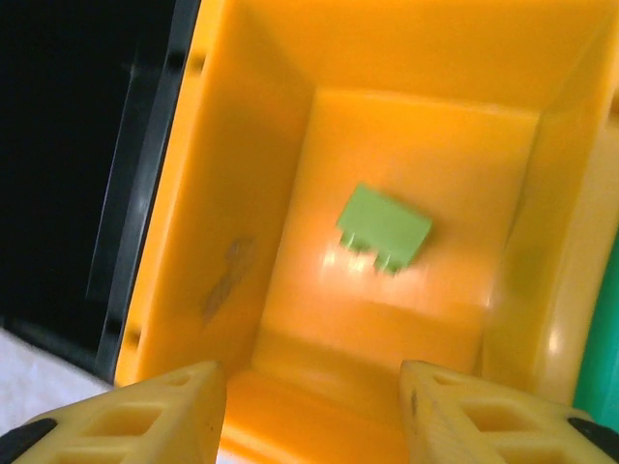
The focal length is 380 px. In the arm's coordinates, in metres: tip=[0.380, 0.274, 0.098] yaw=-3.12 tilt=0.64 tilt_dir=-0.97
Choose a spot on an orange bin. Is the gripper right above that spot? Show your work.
Orange bin: at (241, 192)
Where the gripper would land: (379, 327)
Error right in the image ≈ -0.045 m
Error up in the image ≈ 0.056 m
Image right, in the arm's axes = (cos(yaw), sin(yaw)) = (cos(-3.12), sin(-3.12)) = (-1.000, -0.022)
Image up, in the arm's axes = (-sin(yaw), cos(yaw)) = (0.022, -1.000)
Move = error right × image right + error up × image up = -0.045 × (-1.000, -0.022) + 0.056 × (0.022, -1.000) = (0.046, -0.055) m
Goal = tip + move = (0.380, 0.274) + (0.046, -0.055) = (0.426, 0.219) m
Distance to move = √(0.046² + (-0.055)²) = 0.072 m
Lined up (within 0.02 m)? 0.072 ≥ 0.02, so no
